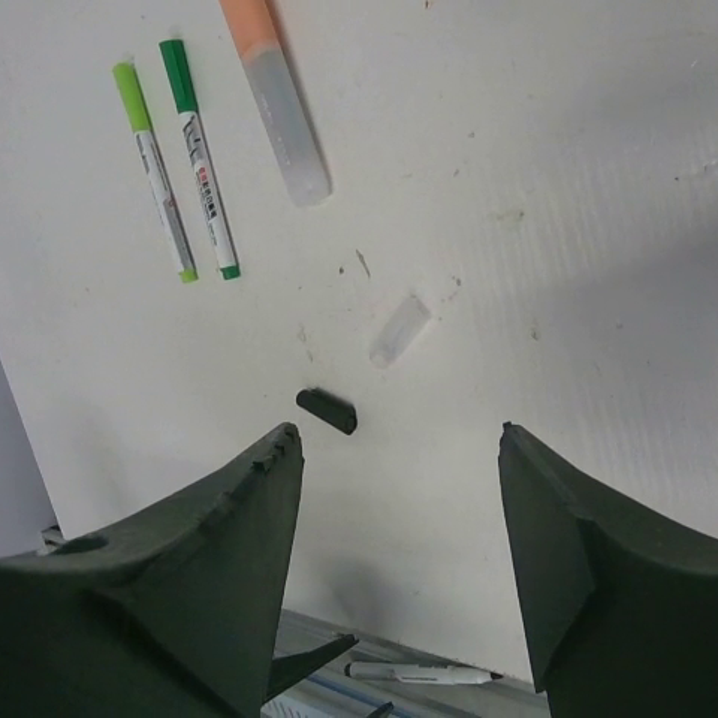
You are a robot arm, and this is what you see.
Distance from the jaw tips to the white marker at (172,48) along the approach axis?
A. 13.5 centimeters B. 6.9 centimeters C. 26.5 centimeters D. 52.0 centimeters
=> C
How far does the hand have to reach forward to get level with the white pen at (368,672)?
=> 0.6 centimeters
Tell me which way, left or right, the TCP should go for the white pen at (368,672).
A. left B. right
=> A
